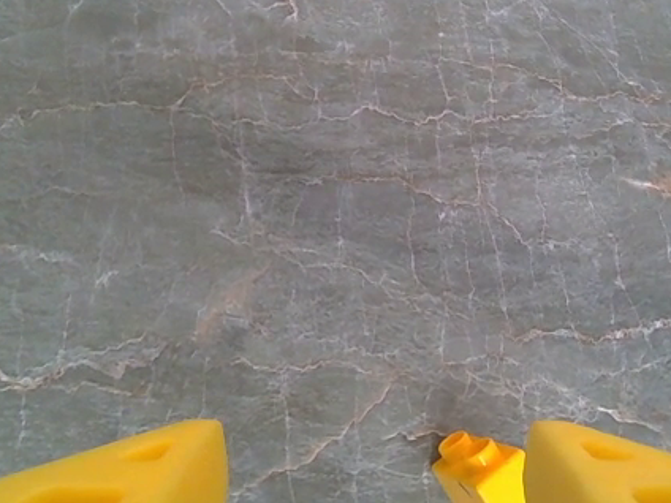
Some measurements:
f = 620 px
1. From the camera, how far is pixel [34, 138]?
17.2 cm
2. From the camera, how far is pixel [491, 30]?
21.0 cm
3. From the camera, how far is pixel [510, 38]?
21.1 cm
